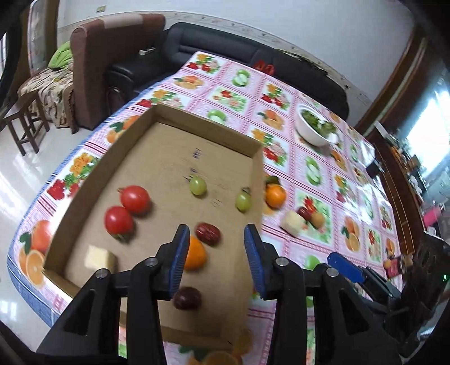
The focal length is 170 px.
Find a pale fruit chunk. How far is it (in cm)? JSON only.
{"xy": [292, 223], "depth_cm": 23.0}
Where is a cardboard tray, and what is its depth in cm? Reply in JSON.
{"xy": [169, 143], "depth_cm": 26.9}
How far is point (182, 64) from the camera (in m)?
1.157
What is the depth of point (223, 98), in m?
0.404
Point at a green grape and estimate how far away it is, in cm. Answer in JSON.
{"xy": [197, 185], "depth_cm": 22.5}
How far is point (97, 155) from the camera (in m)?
0.217
